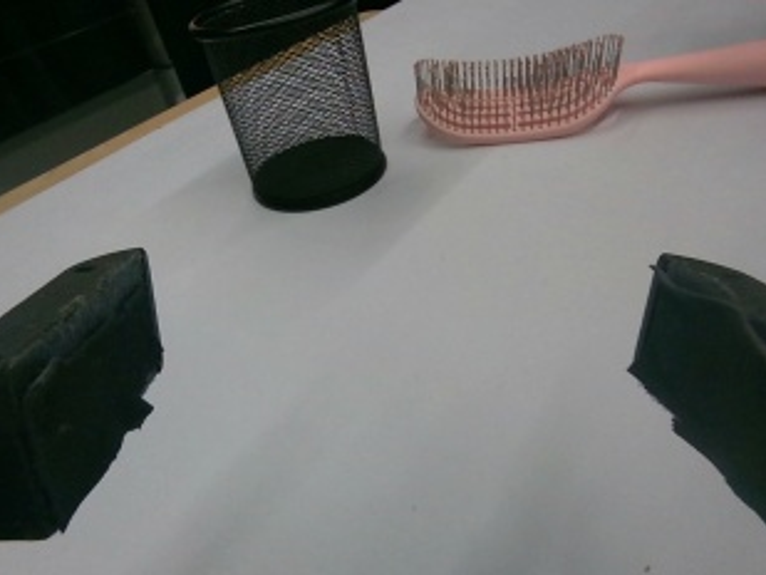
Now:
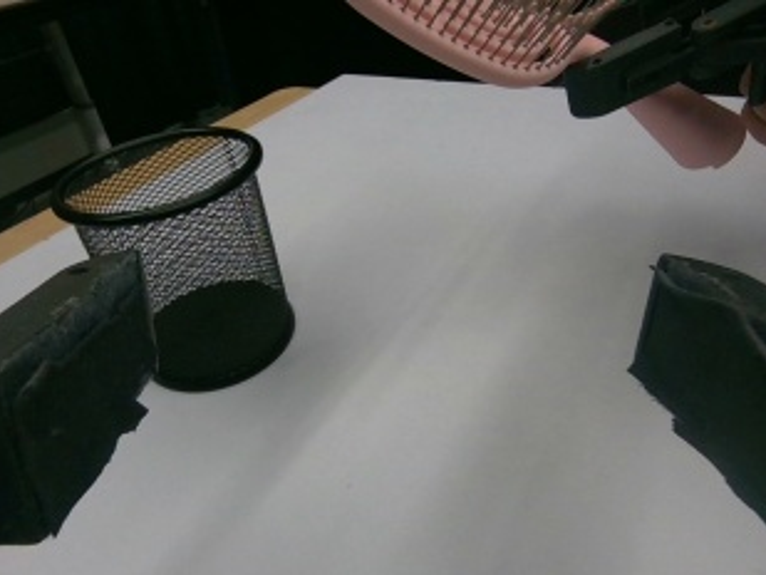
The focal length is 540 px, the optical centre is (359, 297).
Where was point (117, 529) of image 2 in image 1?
[247, 297]
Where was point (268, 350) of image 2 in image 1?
[364, 181]
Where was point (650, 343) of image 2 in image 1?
on the gripper
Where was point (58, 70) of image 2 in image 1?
[139, 32]
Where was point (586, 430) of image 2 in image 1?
[656, 217]
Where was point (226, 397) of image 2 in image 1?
[329, 216]
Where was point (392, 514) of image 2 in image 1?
[479, 276]
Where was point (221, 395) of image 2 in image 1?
[324, 215]
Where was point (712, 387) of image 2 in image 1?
on the gripper
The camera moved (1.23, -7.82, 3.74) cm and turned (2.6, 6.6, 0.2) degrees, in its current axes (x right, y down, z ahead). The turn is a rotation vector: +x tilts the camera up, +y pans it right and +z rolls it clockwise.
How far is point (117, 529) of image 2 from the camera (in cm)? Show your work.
In image 1: (247, 297)
Lens distortion: small
Corrected for the turn = (247, 297) rotated by (-2.6, -6.6, -0.2) degrees = (180, 322)
Disparity in y = 322 - 529 = -207 px
Pixels from centre = 322 - 297 = 25 px
Depth = (focal length × move down - pixels from centre × move ahead) / disparity = (540 × (-7.82) - 25 × 3.74) / (-207) = (-4222.8 - 93.5) / (-207) = -4316.3 / (-207) = 20.9 cm
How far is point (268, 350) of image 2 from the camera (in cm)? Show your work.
In image 1: (364, 181)
Lens distortion: small
Corrected for the turn = (364, 181) rotated by (-2.6, -6.6, -0.2) degrees = (301, 206)
Disparity in y = 206 - 350 = -144 px
Pixels from centre = 206 - 297 = -91 px
Depth = (focal length × move down - pixels from centre × move ahead) / disparity = (540 × (-7.82) - (-91) × 3.74) / (-144) = (-4222.8 - (-340.34)) / (-144) = -3882.46 / (-144) = 27.0 cm
